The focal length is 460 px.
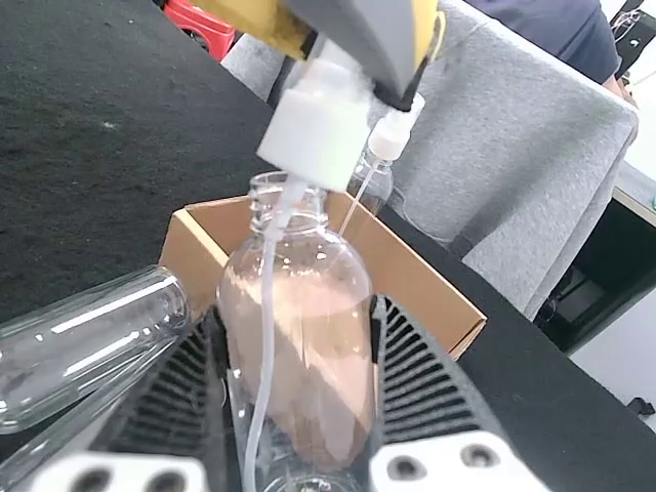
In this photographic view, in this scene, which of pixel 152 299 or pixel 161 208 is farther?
pixel 161 208

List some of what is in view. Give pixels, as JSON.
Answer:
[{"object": "clear bottle", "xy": [298, 309]}]

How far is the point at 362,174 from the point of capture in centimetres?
31.8

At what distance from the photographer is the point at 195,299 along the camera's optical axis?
0.251 metres

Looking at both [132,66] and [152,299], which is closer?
[152,299]

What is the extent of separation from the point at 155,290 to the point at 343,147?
6.30 inches

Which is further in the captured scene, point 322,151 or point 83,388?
point 83,388

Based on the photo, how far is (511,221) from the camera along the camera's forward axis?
1.874 feet

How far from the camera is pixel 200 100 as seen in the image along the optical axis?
0.484 metres

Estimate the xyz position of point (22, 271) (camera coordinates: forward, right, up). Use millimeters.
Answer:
(241, -155, -16)

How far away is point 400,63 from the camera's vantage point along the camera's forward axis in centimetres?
9.0

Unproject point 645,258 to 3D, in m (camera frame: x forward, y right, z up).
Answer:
(1.033, 0.714, -0.040)

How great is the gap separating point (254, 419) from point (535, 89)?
1.740 feet

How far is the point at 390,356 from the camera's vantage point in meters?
0.105

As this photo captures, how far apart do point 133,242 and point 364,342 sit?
219mm

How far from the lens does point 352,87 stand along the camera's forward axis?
3.79 inches

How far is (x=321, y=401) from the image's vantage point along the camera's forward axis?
113mm

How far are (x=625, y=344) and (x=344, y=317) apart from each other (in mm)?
1574
